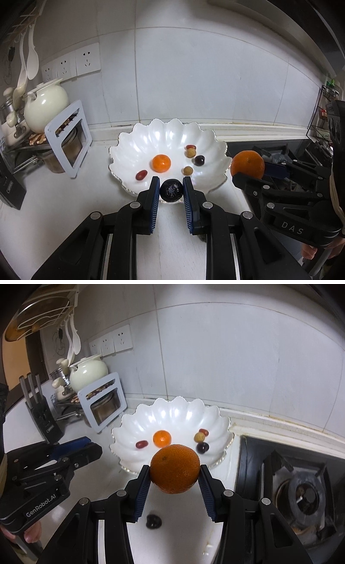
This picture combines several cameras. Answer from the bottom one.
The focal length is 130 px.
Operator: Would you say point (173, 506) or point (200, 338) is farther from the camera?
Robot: Point (200, 338).
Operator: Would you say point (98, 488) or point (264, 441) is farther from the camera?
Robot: Point (264, 441).
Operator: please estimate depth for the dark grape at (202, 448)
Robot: About 11.5 in.
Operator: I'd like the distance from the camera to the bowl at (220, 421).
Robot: About 12.7 in.
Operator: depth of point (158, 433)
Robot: About 12.6 in.
